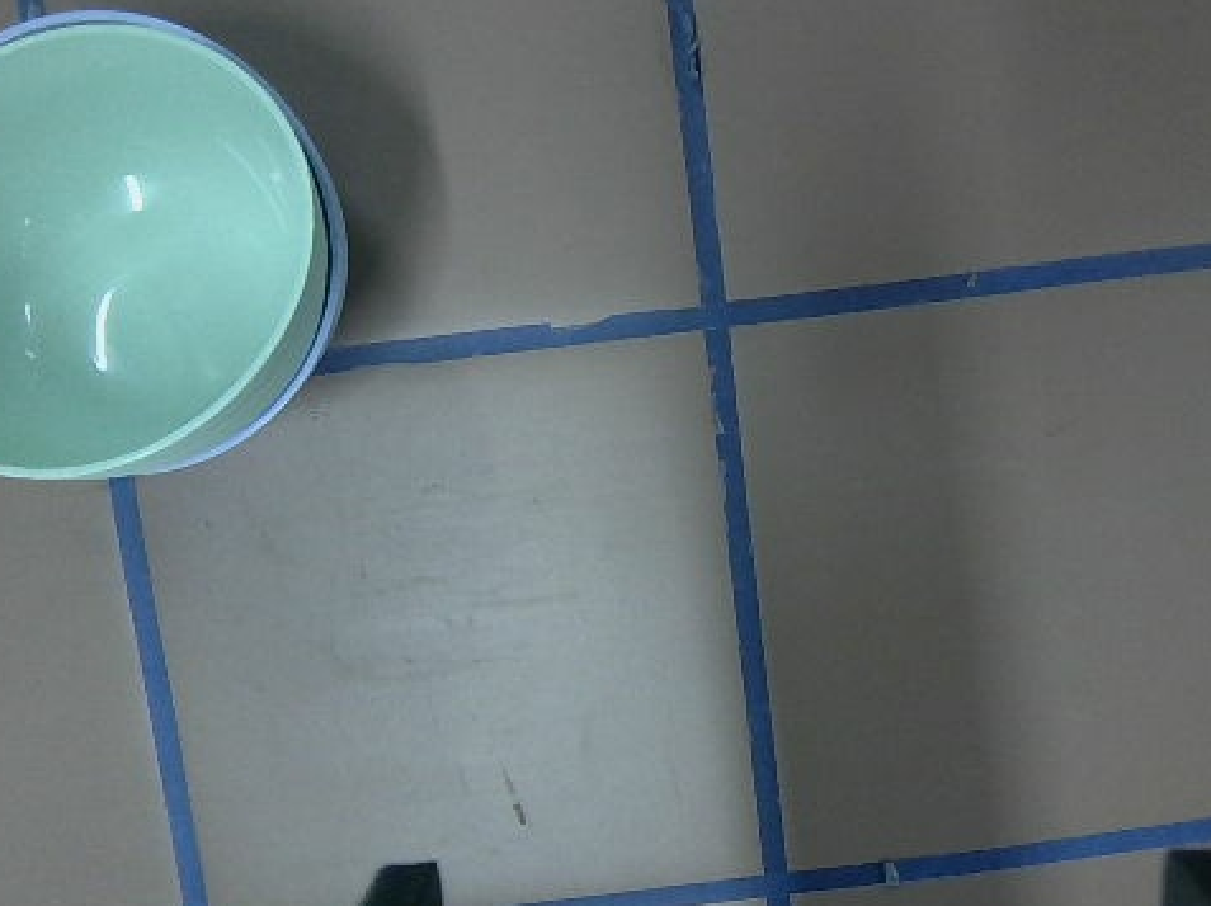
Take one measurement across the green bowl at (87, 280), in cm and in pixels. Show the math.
Real size ~ 15.4 cm
Opposite edges: (116, 11), (116, 478)
Size in pixels = 478 - 11 = 467 px
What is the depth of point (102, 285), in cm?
45.0
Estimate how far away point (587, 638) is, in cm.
48.9
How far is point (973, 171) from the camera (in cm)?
45.5
